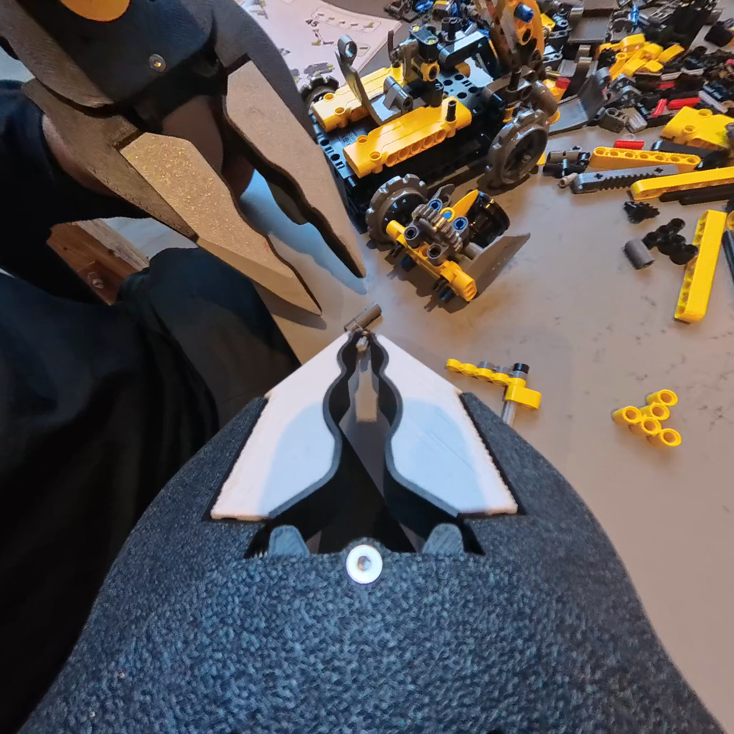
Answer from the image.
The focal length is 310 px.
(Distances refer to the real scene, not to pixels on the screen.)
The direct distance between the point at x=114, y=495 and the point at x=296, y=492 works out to 0.190 metres.
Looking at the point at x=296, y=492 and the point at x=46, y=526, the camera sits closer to the point at x=296, y=492.
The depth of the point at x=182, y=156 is 0.129 metres.
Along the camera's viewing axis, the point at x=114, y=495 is 0.187 metres out.
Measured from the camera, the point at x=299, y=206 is 0.154 metres away.
